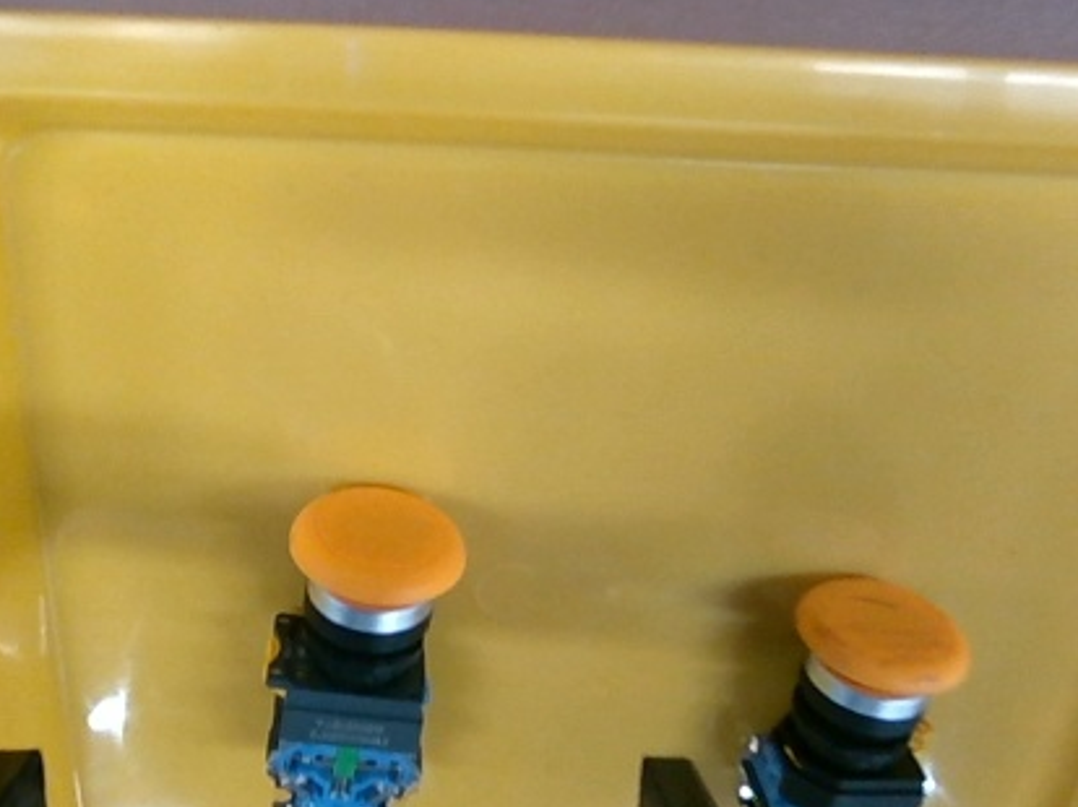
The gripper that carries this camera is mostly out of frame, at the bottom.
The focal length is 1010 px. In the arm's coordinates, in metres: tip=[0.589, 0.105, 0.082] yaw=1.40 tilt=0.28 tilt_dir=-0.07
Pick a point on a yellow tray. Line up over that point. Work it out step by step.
Yellow tray: pixel (623, 308)
Where the gripper would land: (359, 598)
Gap right in the picture ≈ 0.059 m
Gap up in the picture ≈ 0.054 m
Picture right, in the arm's axes = (cos(yaw), sin(yaw)) = (cos(1.40), sin(1.40)) = (0.170, 0.985)
Picture up, in the arm's axes = (-sin(yaw), cos(yaw)) = (-0.985, 0.170)
Move = gap right × picture right + gap up × picture up = 0.059 × (0.170, 0.985) + 0.054 × (-0.985, 0.170) = (-0.043, 0.067) m
Target = tip + move = (0.589, 0.105) + (-0.043, 0.067) = (0.546, 0.172) m
Length of the move = √((-0.043)² + 0.067²) = 0.080 m
Lined up before moving (within 0.02 m)? 0.080 ≥ 0.02, so no
